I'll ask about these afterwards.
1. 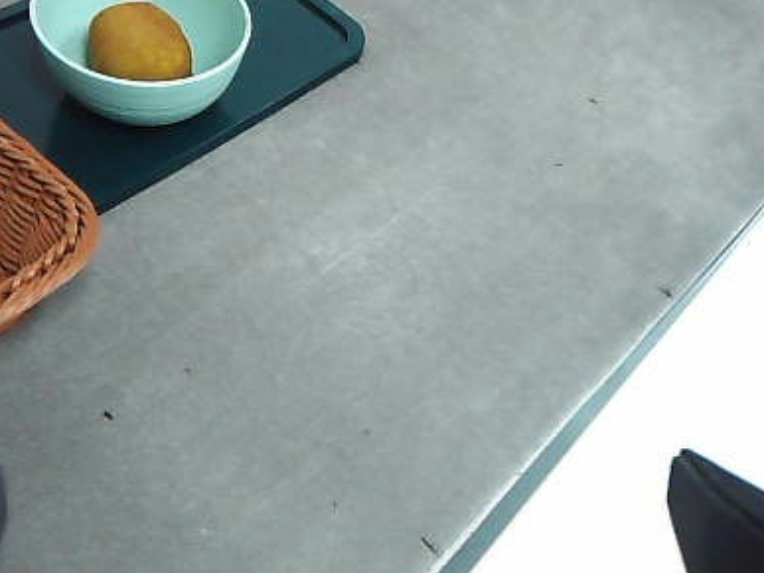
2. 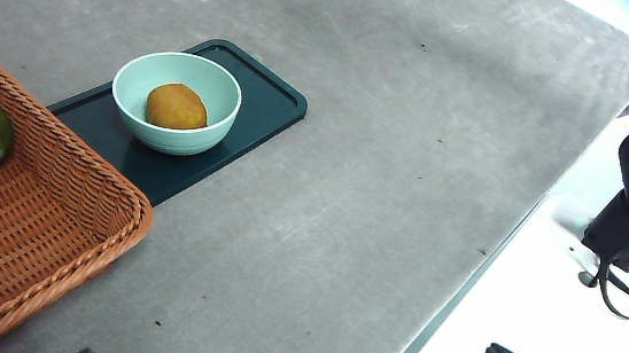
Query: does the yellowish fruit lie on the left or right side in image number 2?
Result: left
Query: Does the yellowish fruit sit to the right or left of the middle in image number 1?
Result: left
